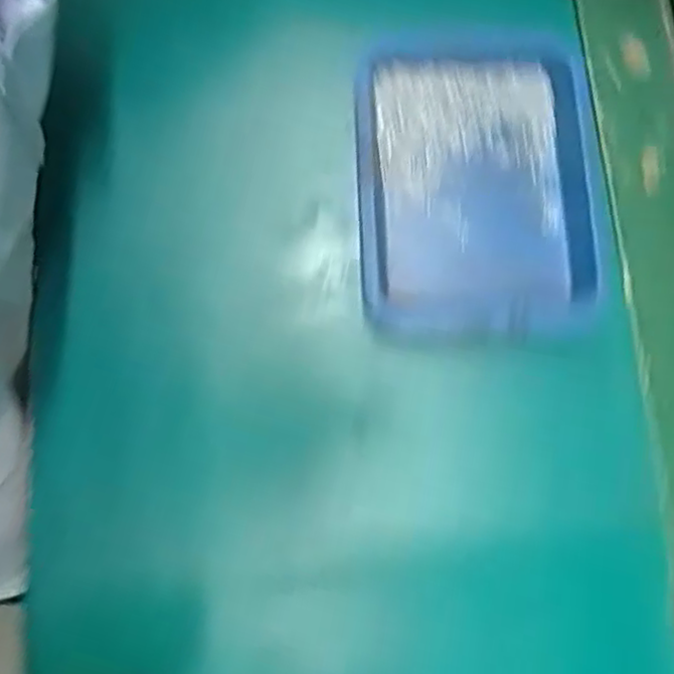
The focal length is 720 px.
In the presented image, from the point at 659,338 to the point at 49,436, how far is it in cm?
36.4

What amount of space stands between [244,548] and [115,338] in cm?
16.7

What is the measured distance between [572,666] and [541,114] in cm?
32.4

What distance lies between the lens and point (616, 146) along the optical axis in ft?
1.269

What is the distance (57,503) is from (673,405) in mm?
368

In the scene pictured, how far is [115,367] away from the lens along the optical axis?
0.450m

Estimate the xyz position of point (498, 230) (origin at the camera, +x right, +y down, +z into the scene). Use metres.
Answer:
(0.083, -0.057, 0.372)

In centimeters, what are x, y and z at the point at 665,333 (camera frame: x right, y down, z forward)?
(17.5, -0.6, 39.9)

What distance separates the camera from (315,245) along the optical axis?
38.8 centimetres

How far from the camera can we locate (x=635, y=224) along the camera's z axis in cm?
39.3

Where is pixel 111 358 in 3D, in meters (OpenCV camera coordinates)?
(-0.139, 0.010, 0.447)

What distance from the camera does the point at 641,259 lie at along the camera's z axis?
39.6 centimetres

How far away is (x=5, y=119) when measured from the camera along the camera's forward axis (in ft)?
0.831

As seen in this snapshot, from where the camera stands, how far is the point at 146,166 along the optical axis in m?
0.416

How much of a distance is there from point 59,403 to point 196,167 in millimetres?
172

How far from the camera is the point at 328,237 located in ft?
1.272

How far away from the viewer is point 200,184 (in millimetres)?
415
